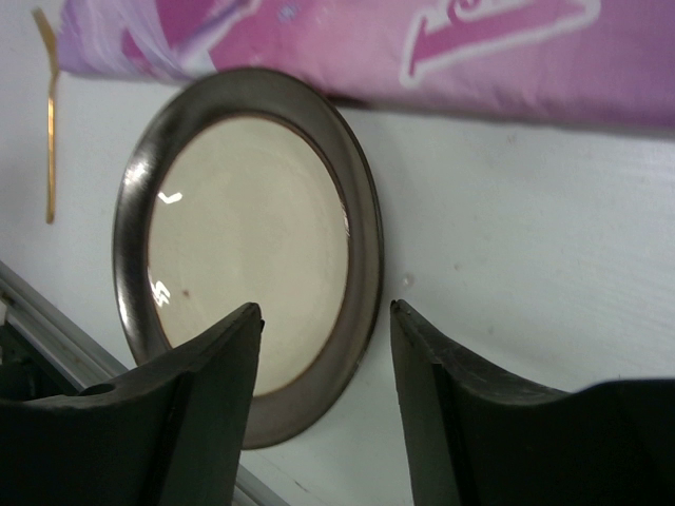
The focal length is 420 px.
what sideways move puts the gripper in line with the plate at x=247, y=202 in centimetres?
Left 5.4 cm.

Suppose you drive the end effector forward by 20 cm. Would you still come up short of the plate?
No.

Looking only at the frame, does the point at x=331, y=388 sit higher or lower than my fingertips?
Lower.

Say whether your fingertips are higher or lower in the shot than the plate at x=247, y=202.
Lower.

